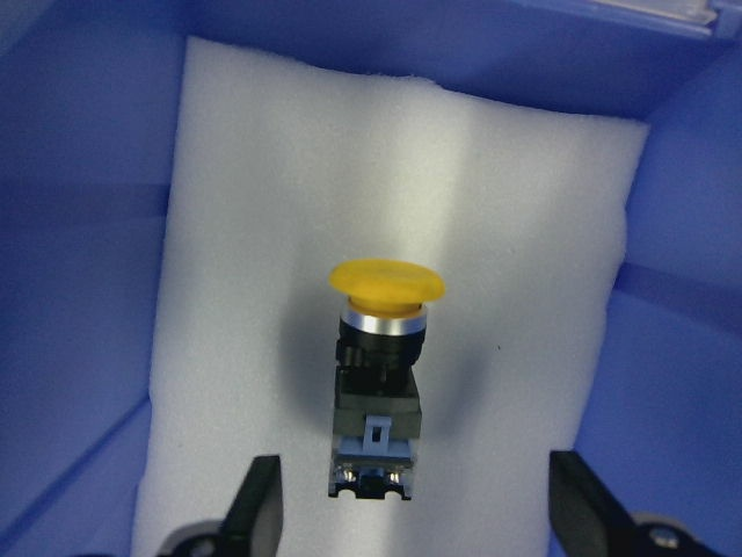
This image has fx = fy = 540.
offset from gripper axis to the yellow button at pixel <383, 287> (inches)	left 0.3; up 2.1
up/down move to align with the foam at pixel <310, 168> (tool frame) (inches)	up 3.7
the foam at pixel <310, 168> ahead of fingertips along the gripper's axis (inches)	1.9
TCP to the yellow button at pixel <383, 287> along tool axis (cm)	1.4
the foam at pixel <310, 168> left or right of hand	left
